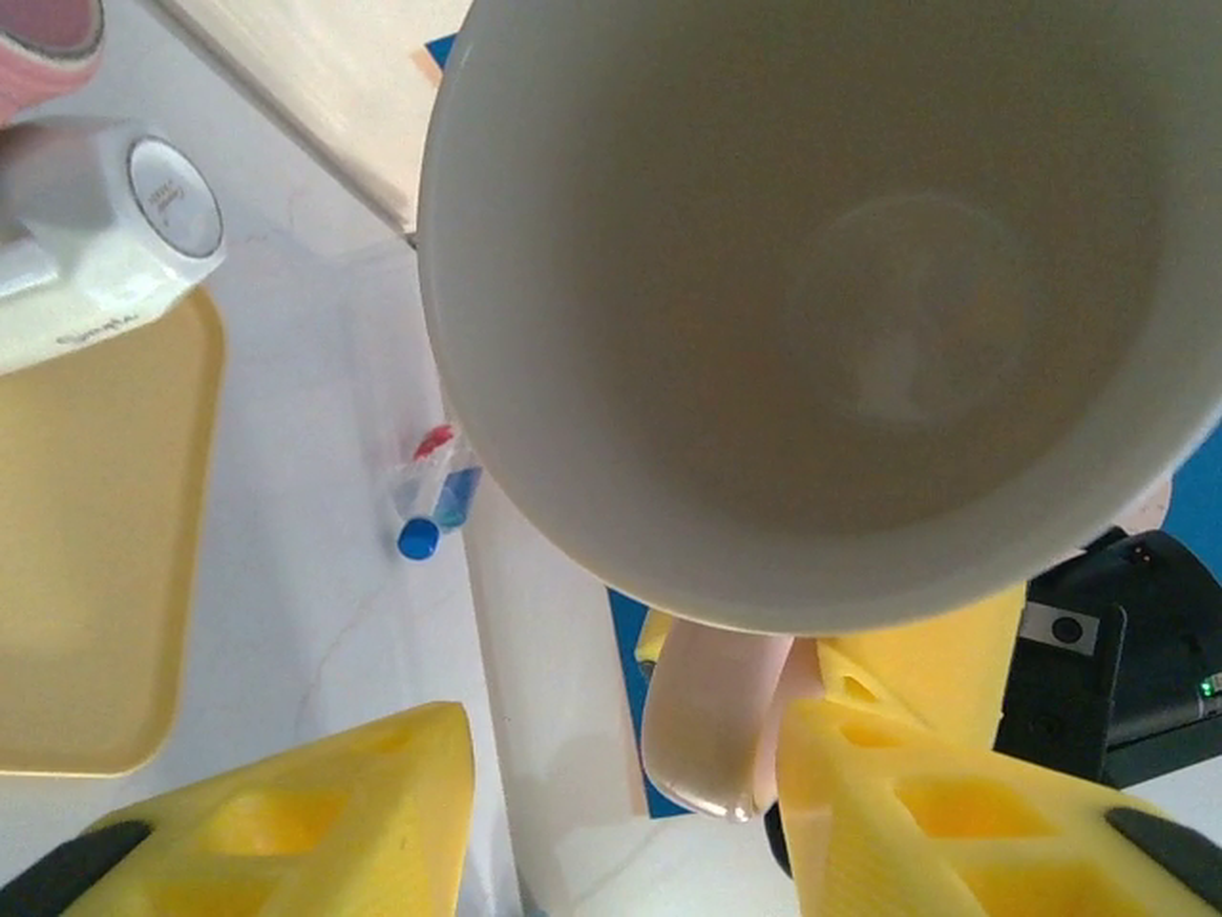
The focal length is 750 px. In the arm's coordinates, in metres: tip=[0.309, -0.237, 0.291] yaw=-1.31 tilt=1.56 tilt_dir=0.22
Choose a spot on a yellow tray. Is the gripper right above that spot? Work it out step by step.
Yellow tray: pixel (107, 425)
Going straight down, the gripper lands: left of the picture
Error right in the picture ≈ 0.003 m
Error up in the picture ≈ 0.259 m
Picture right, in the arm's axes = (cos(yaw), sin(yaw)) = (cos(-1.31), sin(-1.31)) = (0.258, -0.966)
Picture up, in the arm's axes = (-sin(yaw), cos(yaw)) = (0.966, 0.258)
Move = error right × picture right + error up × picture up = 0.003 × (0.258, -0.966) + 0.259 × (0.966, 0.258) = (0.251, 0.064) m
Goal = tip + move = (0.309, -0.237) + (0.251, 0.064) = (0.560, -0.173) m
Distance to move = √(0.251² + 0.064²) = 0.259 m
Lined up (within 0.02 m)? 0.259 ≥ 0.02, so no
